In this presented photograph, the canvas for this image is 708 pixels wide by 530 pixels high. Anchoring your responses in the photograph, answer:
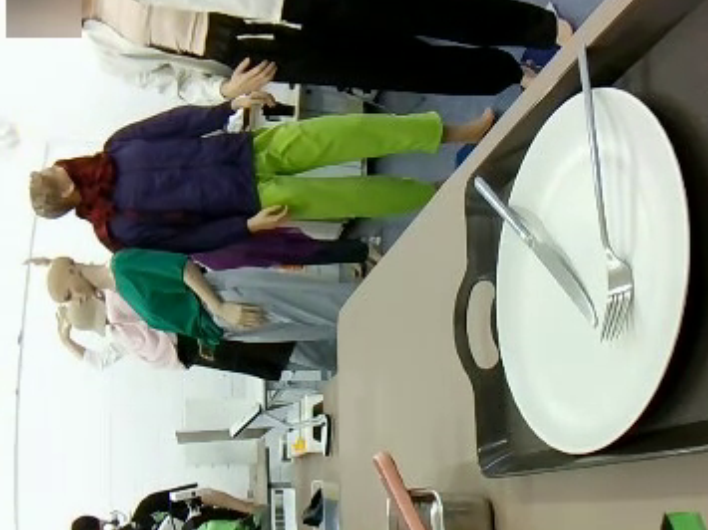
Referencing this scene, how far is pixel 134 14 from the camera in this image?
187.8cm

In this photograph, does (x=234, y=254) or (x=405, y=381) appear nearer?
(x=405, y=381)

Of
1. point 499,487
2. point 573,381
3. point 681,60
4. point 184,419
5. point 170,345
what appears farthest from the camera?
point 184,419

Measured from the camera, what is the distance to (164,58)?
198.7cm

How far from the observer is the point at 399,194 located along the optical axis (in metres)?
2.694

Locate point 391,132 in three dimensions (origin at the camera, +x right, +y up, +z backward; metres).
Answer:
(0.131, 0.489, -2.643)

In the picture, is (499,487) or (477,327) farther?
(477,327)

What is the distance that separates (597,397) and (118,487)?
13.359 feet

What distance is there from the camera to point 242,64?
1.961 meters

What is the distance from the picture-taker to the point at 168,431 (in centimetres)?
419.8

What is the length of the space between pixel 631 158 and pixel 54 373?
427.3cm

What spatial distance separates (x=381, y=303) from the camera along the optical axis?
1090mm

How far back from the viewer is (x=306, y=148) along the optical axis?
2.583m

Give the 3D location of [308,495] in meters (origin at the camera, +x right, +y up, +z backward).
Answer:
(-0.167, -0.767, -2.352)

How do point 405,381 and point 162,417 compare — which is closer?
point 405,381

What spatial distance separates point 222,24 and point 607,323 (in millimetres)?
1701

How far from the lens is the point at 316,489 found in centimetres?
221.9

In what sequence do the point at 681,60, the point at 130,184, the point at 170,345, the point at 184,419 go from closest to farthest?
the point at 681,60
the point at 130,184
the point at 170,345
the point at 184,419

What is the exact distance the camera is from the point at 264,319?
2559 millimetres

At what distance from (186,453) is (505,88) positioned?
113.93 inches

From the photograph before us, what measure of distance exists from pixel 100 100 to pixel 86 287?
2.600 meters

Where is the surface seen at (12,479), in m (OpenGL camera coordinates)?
(-2.073, -1.199, -3.873)

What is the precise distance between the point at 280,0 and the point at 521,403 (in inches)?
62.74
